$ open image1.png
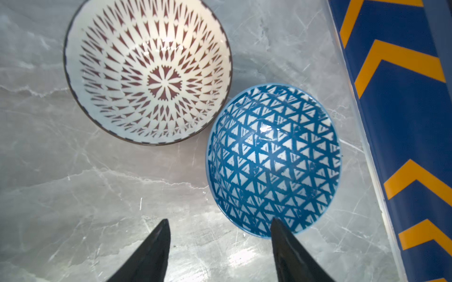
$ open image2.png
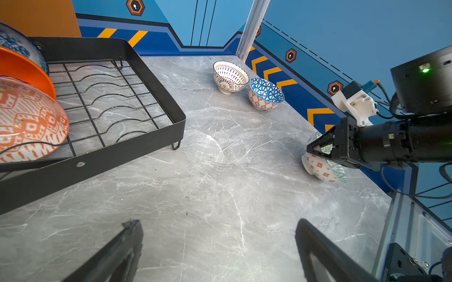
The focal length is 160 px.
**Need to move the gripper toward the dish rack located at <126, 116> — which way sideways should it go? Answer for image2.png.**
left

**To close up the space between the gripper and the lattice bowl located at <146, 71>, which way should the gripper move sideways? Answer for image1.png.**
left

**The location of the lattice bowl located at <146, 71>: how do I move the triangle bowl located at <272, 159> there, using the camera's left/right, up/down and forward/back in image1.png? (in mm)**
left by 129 mm, up by 83 mm, back by 22 mm

